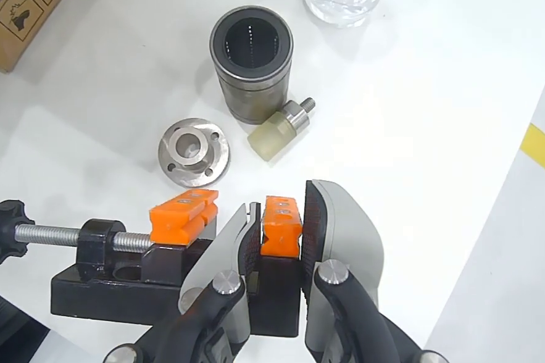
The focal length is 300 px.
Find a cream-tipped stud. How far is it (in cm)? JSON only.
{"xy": [279, 129], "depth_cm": 23.1}
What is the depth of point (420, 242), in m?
0.247
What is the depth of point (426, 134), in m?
0.259
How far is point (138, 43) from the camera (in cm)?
25.6
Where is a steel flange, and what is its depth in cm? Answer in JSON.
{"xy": [194, 158], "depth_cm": 22.2}
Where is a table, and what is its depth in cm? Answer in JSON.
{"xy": [445, 106], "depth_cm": 26.3}
